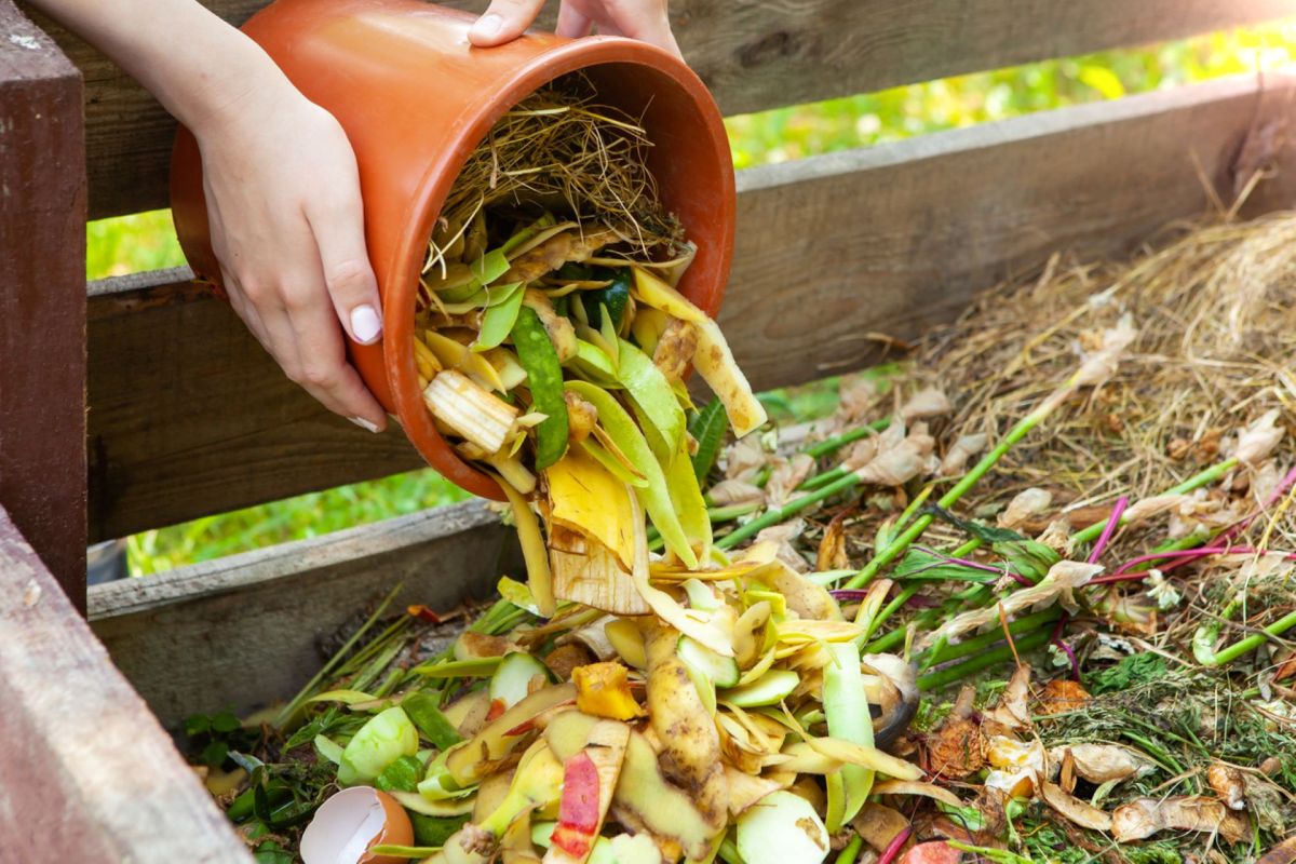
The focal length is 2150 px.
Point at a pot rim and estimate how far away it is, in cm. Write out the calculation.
Pixel: (436, 196)
Edges: (394, 406), (596, 37)
Size in pixels = √((596 − 394)² + (406 − 37)²) = 421 px
Physical size ≈ 21.0 cm
Depth = focal length × physical size / size in pixels = 2150 × 21.0 / 421 = 107.2 cm
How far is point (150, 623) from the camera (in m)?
1.373
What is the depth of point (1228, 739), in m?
1.210
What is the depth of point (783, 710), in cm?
116.8
